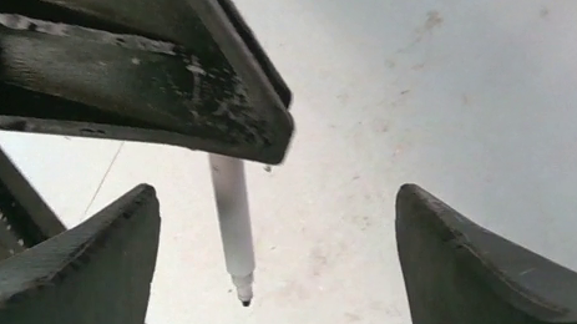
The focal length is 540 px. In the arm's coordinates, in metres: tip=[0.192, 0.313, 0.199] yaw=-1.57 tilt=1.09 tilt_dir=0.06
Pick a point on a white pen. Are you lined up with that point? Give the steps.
White pen: at (232, 176)
Where the gripper would land if lowered vertically: (314, 221)
Error right in the image ≈ -0.013 m
Error up in the image ≈ 0.006 m
Image right, in the arm's axes = (cos(yaw), sin(yaw)) = (cos(-1.57), sin(-1.57)) = (0.001, -1.000)
Image up, in the arm's axes = (-sin(yaw), cos(yaw)) = (1.000, 0.001)
Move = error right × image right + error up × image up = -0.013 × (0.001, -1.000) + 0.006 × (1.000, 0.001) = (0.006, 0.013) m
Target = tip + move = (0.192, 0.313) + (0.006, 0.013) = (0.198, 0.326) m
Distance to move = √(0.006² + 0.013²) = 0.014 m
Lined up (within 0.02 m)? 0.014 < 0.02, so yes
